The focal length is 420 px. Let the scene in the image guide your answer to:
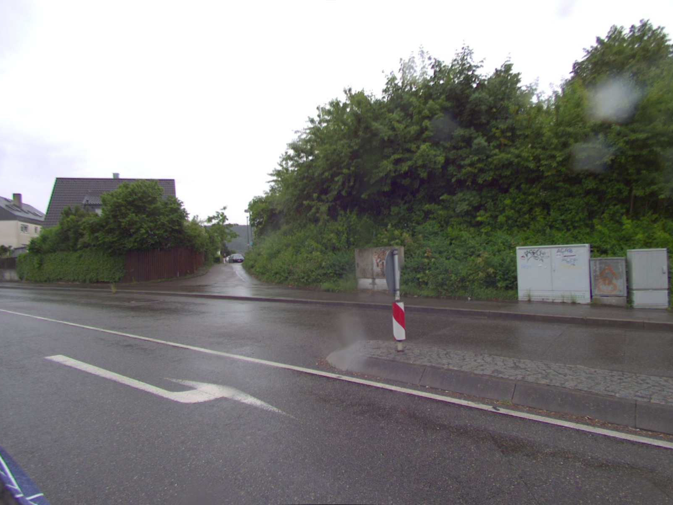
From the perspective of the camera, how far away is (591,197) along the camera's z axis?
14119 mm

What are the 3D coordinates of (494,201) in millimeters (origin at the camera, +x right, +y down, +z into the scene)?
(5900, -1850, 15711)

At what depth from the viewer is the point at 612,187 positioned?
540 inches

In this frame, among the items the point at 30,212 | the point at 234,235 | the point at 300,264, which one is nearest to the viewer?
the point at 300,264

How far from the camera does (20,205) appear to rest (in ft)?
209

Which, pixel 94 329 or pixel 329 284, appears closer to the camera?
pixel 94 329

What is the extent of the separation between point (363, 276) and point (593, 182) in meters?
8.18

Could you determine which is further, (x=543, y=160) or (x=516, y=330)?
(x=543, y=160)

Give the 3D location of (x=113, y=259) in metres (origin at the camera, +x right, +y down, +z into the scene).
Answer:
(-12.12, 0.33, 22.73)

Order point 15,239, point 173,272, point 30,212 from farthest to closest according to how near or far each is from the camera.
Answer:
point 30,212, point 15,239, point 173,272

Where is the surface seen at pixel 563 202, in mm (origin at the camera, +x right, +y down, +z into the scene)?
(7841, -1687, 14584)

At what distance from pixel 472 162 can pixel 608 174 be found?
13.8 ft

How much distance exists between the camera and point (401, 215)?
16774 mm

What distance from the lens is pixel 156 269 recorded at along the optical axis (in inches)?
902

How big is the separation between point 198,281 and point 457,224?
13.8 meters

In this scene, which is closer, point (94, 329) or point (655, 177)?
point (94, 329)

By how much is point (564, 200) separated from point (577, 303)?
16.1 ft

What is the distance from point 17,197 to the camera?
6354cm

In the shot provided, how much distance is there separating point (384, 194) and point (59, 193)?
108 feet

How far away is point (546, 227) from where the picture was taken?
566 inches

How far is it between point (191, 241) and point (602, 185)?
20.2 metres

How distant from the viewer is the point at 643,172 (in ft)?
43.7

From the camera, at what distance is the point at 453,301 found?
13.2 m
